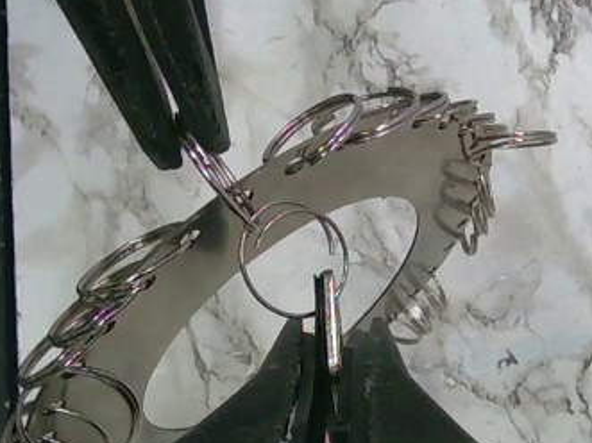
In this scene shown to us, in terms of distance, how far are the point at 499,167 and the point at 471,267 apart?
0.057m

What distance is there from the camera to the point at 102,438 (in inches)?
5.75

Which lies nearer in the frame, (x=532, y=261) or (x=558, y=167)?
(x=532, y=261)

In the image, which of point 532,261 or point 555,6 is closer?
point 532,261

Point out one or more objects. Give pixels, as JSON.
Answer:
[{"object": "keyring", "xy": [390, 175]}]

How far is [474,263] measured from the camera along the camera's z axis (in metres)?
0.317

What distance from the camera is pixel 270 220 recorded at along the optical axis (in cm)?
14.4

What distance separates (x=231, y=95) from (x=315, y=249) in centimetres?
10.1

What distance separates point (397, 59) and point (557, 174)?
10.6 centimetres

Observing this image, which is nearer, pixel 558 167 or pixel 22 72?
pixel 558 167

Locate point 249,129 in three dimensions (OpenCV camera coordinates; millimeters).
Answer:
(-23, -47, 365)

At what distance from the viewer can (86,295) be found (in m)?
0.136

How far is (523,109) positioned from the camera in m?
0.353

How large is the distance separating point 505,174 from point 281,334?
0.237m

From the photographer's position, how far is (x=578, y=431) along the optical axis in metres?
0.277

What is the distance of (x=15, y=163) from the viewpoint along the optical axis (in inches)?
14.58

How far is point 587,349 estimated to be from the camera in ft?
0.959

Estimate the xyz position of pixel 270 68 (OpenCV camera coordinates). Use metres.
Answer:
(-0.013, -0.082, 0.382)
